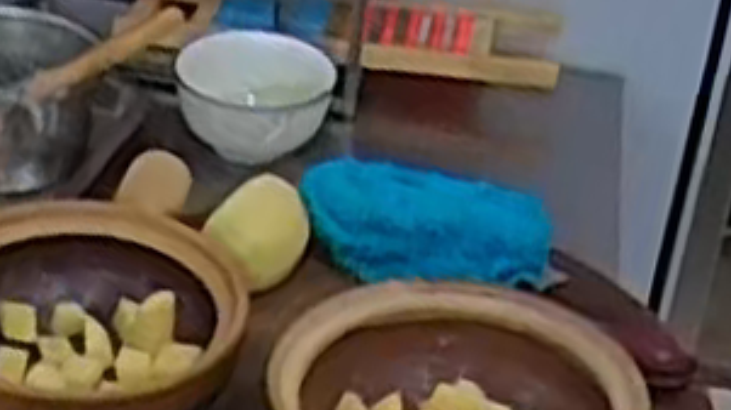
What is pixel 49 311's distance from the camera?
2.746 feet

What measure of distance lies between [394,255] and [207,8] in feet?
1.529

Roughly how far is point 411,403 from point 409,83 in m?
0.470

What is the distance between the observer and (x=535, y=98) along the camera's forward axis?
4.288 ft

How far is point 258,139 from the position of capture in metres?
1.103

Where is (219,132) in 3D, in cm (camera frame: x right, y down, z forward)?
(-10.3, -5.2, 110.4)

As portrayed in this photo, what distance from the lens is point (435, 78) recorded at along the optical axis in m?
1.229

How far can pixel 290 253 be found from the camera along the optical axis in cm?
91.2

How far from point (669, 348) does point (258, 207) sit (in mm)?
246

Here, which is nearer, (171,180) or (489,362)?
(489,362)

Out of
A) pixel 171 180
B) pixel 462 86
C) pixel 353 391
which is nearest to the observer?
pixel 353 391

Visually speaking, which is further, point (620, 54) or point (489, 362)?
point (620, 54)

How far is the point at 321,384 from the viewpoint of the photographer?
2.604 ft

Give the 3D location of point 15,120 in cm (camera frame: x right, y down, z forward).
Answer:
(-23.3, -5.7, 103.6)

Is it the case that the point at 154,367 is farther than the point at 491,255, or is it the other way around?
the point at 491,255

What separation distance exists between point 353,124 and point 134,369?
17.78 inches

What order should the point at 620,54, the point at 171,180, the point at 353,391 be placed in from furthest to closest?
the point at 620,54
the point at 171,180
the point at 353,391

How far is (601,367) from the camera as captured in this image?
2.601 feet

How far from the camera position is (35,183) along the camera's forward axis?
1070 mm

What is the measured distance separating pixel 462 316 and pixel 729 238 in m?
1.883

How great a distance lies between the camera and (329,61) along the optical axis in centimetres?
115.0

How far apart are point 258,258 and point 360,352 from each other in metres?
0.134

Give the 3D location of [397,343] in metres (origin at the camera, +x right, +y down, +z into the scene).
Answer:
(0.016, 0.070, 0.803)
